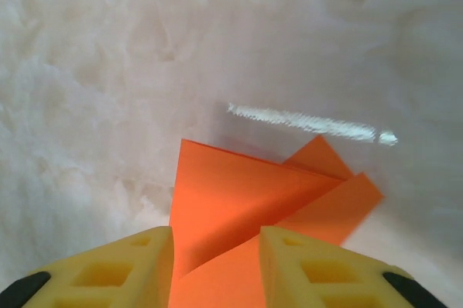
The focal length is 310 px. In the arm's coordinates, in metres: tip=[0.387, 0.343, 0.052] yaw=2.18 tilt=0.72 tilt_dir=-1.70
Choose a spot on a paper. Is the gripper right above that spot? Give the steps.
Paper: pixel (229, 193)
Spot straight below the gripper: (266, 212)
Gap right in the picture ~ -0.018 m
Gap up in the picture ~ 0.006 m
Picture right, in the arm's axes = (cos(yaw), sin(yaw)) = (cos(2.18), sin(2.18)) = (-0.572, 0.820)
Picture up, in the arm's axes = (-sin(yaw), cos(yaw)) = (-0.820, -0.572)
Move = gap right * picture right + gap up * picture up = -0.018 * (-0.572, 0.820) + 0.006 * (-0.820, -0.572) = (0.005, -0.018) m
New position = tip + move = (0.387, 0.343) + (0.005, -0.018) = (0.392, 0.325) m
Distance to move = sqrt(0.005**2 + (-0.018)**2) = 0.019 m
Lined up (within 0.02 m)? 0.019 < 0.02, so yes
